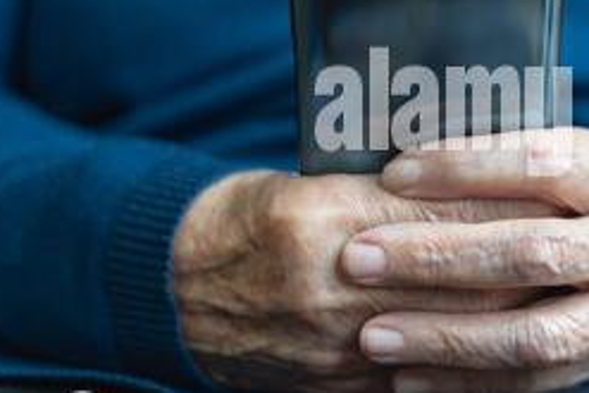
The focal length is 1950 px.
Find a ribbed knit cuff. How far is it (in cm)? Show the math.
Position in the image: (153, 267)
Opposite edges: (144, 375), (165, 158)
Size in the image = √((165 − 144)² + (375 − 158)²) = 218 px
Actual size ≈ 6.3 cm
Depth = focal length × actual size / size in the image = 1950 × 6.3 / 218 = 56.4 cm
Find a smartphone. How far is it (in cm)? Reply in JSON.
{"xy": [420, 25], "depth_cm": 52.7}
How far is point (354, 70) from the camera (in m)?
0.53
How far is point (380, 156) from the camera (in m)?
0.55
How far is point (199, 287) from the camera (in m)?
0.56
